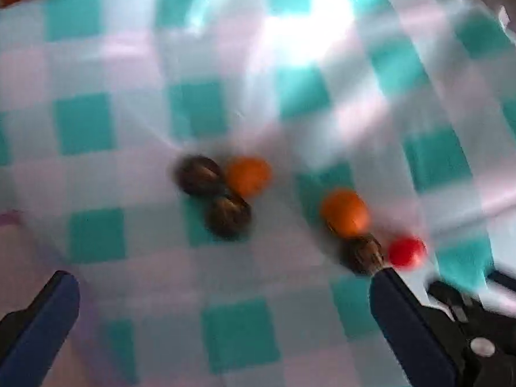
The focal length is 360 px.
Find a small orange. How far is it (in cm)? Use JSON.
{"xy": [347, 215], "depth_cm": 29.9}
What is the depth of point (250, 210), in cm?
32.2
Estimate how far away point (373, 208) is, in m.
0.317
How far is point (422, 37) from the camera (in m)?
0.336
